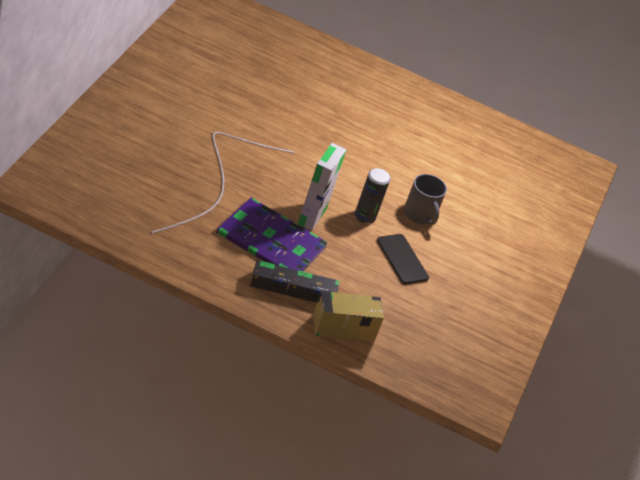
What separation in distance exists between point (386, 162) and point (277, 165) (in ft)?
0.936

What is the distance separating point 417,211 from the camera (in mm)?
3377

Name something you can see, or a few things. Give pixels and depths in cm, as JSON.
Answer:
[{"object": "book", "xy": [271, 236], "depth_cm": 322.6}, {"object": "box", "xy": [291, 281], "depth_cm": 310.6}]

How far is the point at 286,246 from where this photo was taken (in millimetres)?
3215

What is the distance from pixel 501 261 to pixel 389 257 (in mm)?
284

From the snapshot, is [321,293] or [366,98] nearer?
[321,293]

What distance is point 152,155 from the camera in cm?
334.5

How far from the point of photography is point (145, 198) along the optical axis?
323.7 cm

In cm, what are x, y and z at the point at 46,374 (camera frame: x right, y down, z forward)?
(-68.4, 33.6, 360.1)

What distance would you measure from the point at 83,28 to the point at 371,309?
3.014ft

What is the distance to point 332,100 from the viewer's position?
3658mm

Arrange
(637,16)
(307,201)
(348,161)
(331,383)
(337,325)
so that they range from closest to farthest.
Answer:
(337,325) < (307,201) < (348,161) < (331,383) < (637,16)

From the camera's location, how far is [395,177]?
11.484 ft

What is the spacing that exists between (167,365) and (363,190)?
30.61 inches

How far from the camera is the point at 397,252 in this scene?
3297 mm

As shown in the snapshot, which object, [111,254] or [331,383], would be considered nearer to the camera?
[111,254]

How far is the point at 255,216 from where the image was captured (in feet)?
10.698

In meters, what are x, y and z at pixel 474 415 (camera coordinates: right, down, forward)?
(0.323, 0.367, 3.008)
